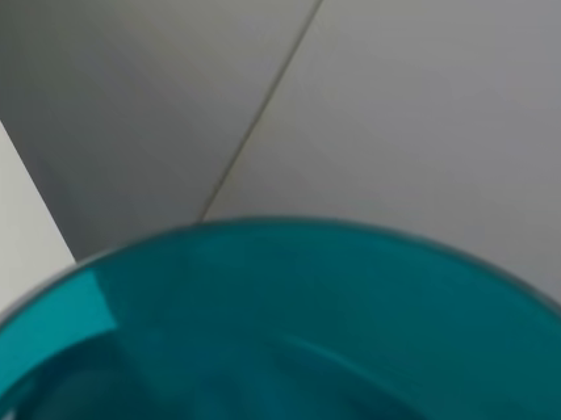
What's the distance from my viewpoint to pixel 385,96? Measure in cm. 35.0
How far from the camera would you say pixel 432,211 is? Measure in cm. 33.9
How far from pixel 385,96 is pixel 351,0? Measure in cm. 4.6
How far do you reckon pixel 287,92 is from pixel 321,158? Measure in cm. 3.8
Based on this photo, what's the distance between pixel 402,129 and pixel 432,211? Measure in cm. 3.8
